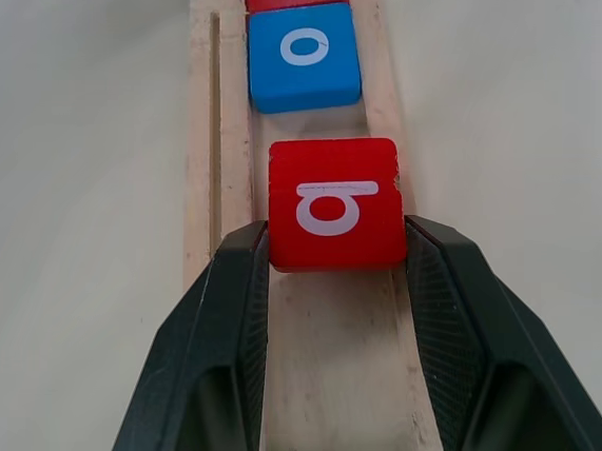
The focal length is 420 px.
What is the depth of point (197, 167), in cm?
12.3
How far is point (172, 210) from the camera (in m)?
0.121
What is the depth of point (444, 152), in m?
0.125
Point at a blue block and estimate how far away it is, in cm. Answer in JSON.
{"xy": [304, 61], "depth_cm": 12.3}
